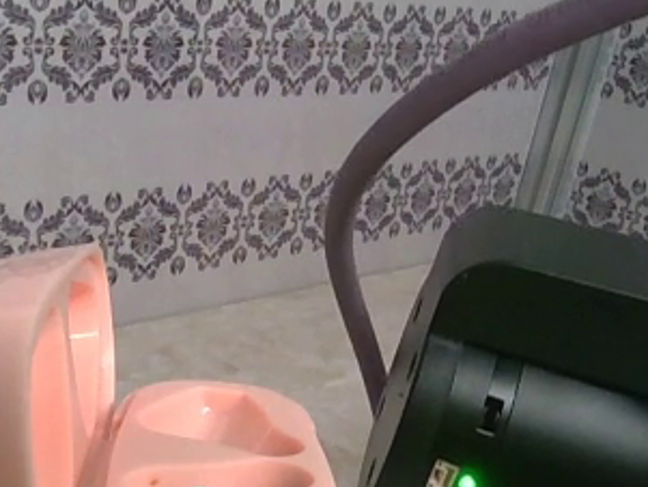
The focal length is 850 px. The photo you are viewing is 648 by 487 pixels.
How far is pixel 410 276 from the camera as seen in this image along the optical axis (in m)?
0.80

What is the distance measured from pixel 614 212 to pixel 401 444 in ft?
2.49

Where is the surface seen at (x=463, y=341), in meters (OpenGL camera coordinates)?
(0.025, -0.018, -0.161)

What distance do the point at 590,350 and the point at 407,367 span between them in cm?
3.4

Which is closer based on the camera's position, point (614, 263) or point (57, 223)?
point (614, 263)

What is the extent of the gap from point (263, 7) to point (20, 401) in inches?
22.28

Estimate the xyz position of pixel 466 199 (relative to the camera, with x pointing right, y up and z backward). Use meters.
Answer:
(0.134, 0.041, -0.852)

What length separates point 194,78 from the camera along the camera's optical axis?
587mm

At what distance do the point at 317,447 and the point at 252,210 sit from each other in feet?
1.93

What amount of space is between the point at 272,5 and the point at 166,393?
1.811ft

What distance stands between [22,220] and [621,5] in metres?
0.46

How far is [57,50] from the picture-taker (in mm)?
510

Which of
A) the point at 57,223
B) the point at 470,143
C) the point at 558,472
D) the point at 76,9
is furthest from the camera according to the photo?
the point at 470,143

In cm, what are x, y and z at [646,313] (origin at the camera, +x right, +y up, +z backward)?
(5.5, -1.2, -15.3)

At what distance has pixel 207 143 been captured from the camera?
0.61m

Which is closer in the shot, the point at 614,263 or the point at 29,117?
the point at 614,263

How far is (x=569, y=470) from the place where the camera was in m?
0.15

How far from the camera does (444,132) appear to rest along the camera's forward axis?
79.3 cm

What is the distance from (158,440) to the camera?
8.0cm

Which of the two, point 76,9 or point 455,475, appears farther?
point 76,9

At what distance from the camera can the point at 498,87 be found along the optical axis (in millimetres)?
821

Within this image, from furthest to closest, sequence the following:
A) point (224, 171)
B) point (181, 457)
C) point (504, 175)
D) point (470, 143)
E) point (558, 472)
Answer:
point (504, 175) > point (470, 143) > point (224, 171) > point (558, 472) > point (181, 457)

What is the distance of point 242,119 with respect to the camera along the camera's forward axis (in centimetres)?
62.9
